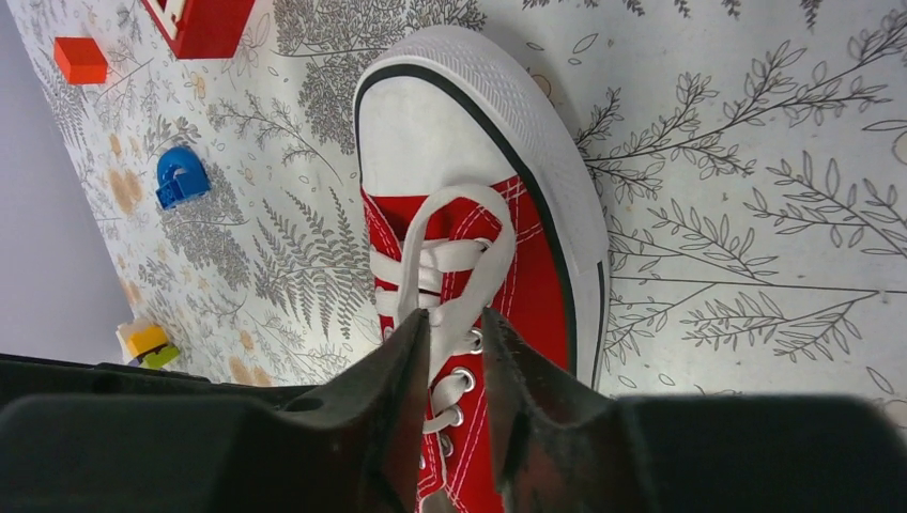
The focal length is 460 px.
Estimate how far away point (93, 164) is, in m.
0.47
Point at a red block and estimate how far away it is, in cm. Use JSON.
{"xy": [199, 24], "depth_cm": 23.1}
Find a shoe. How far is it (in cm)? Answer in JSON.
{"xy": [480, 191], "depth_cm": 14.1}
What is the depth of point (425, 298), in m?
0.17
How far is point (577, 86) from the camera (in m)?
0.16
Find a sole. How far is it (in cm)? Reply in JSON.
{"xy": [448, 56], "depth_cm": 13.9}
